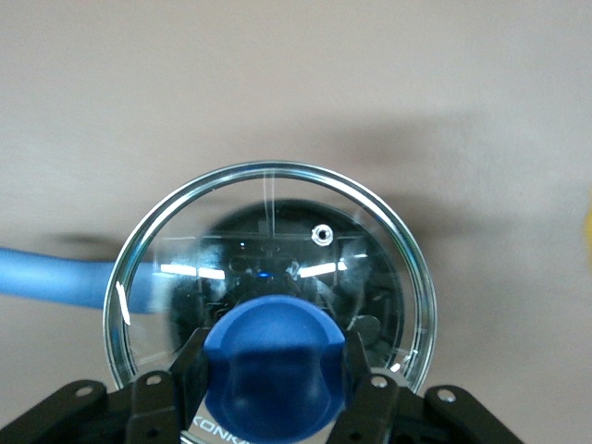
**Which object, pixel (9, 129) or the blue knob located at (274, 365), has more distance to the camera?**
pixel (9, 129)

**what is distance between pixel (367, 118) and the blue knob located at (274, 365)**
about 10.0 in

**Is it more than 7 in from the camera to pixel (363, 151)?**
yes

**Does pixel (367, 118) fall at a range of less than 30 in from the camera?**
yes

**In this image, which is closer: pixel (190, 281) or pixel (46, 310)?**
pixel (190, 281)

**Estimate depth: pixel (367, 287).**
about 7.5 in

